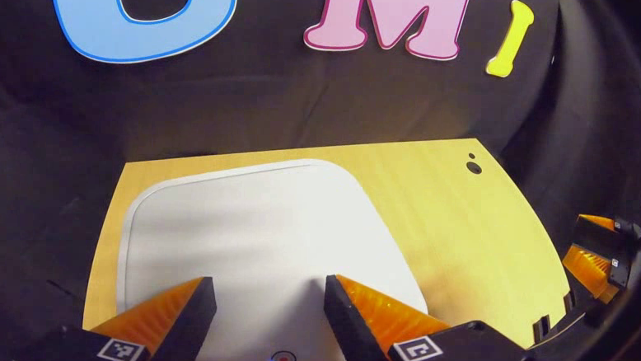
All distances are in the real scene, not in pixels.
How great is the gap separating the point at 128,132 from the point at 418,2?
0.66 m

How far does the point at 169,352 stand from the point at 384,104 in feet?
2.08

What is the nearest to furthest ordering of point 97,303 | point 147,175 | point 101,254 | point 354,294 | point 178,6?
point 354,294 → point 178,6 → point 97,303 → point 101,254 → point 147,175

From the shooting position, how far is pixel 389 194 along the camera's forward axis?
638 mm

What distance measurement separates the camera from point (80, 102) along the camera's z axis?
317mm

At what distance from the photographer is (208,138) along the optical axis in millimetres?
545

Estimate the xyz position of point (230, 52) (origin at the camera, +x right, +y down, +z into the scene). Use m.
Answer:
(-0.140, -0.243, 0.371)

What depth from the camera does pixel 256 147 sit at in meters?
0.62

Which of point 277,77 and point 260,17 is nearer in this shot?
point 260,17

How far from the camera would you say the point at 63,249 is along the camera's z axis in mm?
430

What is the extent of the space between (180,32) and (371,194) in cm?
54.8

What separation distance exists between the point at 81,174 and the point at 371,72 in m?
0.74

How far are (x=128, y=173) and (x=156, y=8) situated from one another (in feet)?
1.58

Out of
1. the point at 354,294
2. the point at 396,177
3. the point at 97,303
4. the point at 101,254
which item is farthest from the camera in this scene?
the point at 396,177

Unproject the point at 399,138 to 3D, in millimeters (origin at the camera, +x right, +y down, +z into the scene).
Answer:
(234, -138, 743)

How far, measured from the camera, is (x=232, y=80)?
0.43 meters

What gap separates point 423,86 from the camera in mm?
566

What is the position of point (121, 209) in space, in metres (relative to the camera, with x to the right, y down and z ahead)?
(-0.455, 0.082, 0.481)

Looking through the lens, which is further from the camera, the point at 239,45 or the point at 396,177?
the point at 396,177

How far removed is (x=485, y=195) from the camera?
70.0cm

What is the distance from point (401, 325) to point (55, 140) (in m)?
0.67

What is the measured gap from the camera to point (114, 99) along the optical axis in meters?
0.35

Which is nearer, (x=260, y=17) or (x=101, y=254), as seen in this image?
(x=260, y=17)
